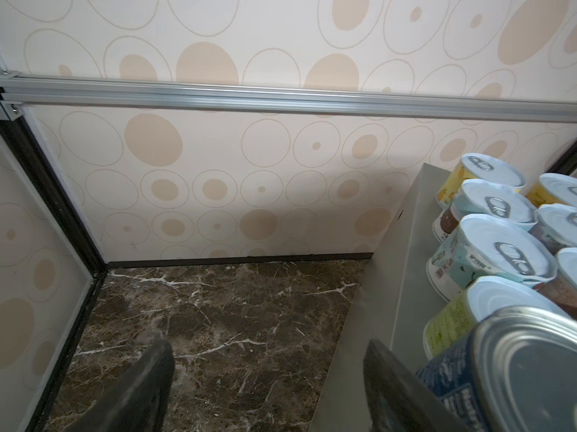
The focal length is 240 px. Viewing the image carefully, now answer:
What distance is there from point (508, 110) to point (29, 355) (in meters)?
1.050

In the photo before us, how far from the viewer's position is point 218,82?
1.355 ft

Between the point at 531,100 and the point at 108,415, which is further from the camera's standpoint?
the point at 531,100

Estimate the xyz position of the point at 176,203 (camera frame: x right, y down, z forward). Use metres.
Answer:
(-0.272, -0.027, 0.562)

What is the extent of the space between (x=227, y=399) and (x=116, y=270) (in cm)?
40.9

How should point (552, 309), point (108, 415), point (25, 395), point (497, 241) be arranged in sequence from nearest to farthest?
point (108, 415) → point (552, 309) → point (497, 241) → point (25, 395)

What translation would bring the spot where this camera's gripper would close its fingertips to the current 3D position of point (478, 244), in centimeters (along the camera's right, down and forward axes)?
(17.6, -2.7, 13.6)

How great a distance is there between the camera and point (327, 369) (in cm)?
52.1

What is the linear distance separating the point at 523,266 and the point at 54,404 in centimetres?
69.7

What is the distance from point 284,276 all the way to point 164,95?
19.06 inches

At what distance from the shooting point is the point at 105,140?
436 mm

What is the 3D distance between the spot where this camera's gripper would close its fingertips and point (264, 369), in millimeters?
476

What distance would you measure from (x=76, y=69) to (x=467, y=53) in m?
0.671

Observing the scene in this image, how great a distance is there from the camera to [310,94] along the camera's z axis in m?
0.437

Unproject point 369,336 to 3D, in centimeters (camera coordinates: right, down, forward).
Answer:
(9.6, 13.7, 30.4)

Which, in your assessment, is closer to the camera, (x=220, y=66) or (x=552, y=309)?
(x=552, y=309)

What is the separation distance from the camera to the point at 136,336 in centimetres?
49.7

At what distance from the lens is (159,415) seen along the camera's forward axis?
8.0 centimetres

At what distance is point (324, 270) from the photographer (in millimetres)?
704

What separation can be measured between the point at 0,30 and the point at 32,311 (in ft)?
1.463

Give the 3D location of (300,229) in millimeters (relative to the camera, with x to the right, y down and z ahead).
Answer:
(30, 37, 700)

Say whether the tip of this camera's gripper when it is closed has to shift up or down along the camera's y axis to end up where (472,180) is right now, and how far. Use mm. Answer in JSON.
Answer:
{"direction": "up", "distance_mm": 90}

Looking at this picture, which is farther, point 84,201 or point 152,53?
point 84,201

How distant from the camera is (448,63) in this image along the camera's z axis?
475 mm

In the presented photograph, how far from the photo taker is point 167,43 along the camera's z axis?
36.3cm

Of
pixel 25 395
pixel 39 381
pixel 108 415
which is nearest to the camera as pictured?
pixel 108 415

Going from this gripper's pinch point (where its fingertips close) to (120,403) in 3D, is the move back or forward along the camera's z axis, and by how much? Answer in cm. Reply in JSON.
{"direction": "back", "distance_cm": 3.3}
